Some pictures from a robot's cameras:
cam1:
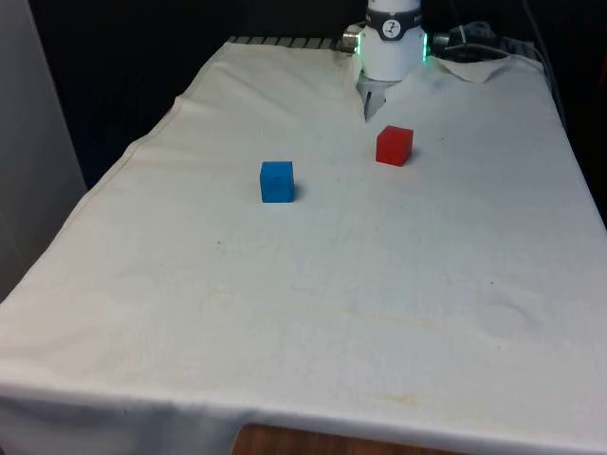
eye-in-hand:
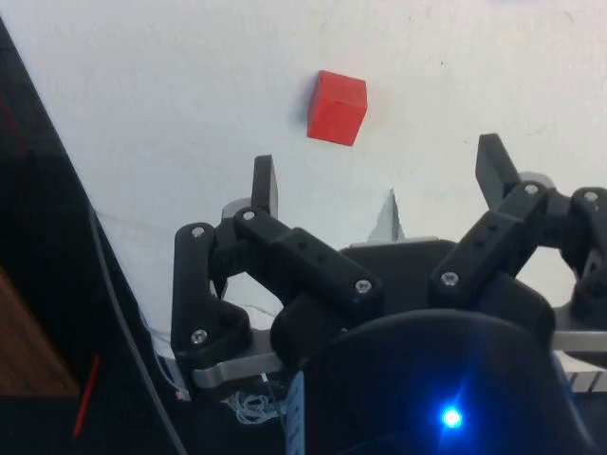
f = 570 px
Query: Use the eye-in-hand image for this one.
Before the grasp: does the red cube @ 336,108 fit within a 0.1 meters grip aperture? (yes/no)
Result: yes
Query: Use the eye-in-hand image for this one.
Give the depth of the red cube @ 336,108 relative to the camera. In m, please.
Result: 0.56
